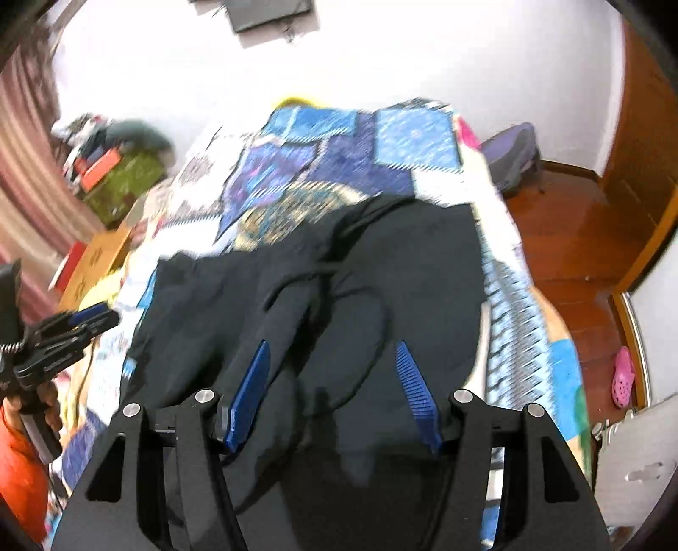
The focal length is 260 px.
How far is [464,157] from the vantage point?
1.632 ft

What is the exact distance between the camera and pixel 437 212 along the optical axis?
0.232m

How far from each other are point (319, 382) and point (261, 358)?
107mm

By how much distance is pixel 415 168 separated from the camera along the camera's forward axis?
495 mm

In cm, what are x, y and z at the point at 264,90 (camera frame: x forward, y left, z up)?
(105.1, 34.3, 98.4)

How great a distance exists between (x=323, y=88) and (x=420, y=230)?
1239 mm

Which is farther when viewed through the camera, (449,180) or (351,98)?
(351,98)

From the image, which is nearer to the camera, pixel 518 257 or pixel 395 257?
pixel 395 257

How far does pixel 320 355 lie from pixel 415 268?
4.34 inches

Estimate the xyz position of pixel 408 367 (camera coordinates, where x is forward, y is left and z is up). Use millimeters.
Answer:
(95, -30, -34)

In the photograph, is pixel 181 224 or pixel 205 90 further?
pixel 205 90

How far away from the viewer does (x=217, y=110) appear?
3.687ft

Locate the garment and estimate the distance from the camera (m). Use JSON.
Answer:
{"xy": [339, 296], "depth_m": 0.226}

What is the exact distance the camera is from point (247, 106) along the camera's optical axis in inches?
44.07

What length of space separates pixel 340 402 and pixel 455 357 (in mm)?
93

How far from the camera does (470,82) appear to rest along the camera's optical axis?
885mm

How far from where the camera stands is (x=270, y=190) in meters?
0.395

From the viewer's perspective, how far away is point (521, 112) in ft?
3.033
